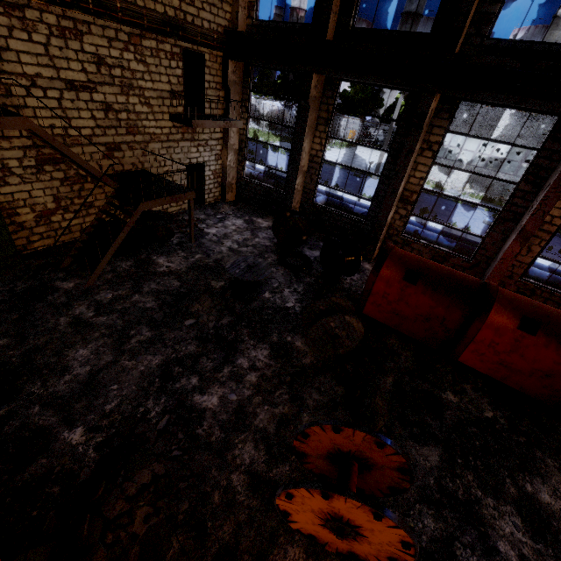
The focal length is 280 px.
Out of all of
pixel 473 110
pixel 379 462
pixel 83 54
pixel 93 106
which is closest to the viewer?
pixel 379 462

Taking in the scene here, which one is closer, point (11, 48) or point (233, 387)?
point (233, 387)

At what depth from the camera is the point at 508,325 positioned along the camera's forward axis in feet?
24.0

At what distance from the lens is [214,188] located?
50.8 feet

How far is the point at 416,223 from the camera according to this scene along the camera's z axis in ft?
51.4

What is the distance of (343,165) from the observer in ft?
40.8

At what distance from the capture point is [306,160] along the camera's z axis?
42.8ft

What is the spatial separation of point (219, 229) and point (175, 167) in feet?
11.1

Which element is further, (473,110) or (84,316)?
(473,110)

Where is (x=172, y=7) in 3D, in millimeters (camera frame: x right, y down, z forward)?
(-3850, -9712, 9977)

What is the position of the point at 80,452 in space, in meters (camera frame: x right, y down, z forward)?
(-3.58, 3.08, 5.02)

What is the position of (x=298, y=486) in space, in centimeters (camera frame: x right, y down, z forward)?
(24, 274, 372)

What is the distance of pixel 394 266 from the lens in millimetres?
8594

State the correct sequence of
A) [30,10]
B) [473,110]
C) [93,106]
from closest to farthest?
[30,10] → [93,106] → [473,110]

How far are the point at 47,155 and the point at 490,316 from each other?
1393 cm

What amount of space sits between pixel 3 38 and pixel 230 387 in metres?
10.5

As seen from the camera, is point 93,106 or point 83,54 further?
point 93,106

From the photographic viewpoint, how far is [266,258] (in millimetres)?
11672

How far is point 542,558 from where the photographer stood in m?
4.93

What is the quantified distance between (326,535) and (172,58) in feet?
48.4

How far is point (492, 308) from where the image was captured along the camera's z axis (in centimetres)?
749

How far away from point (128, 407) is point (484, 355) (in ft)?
29.7

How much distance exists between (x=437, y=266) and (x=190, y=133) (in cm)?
1167
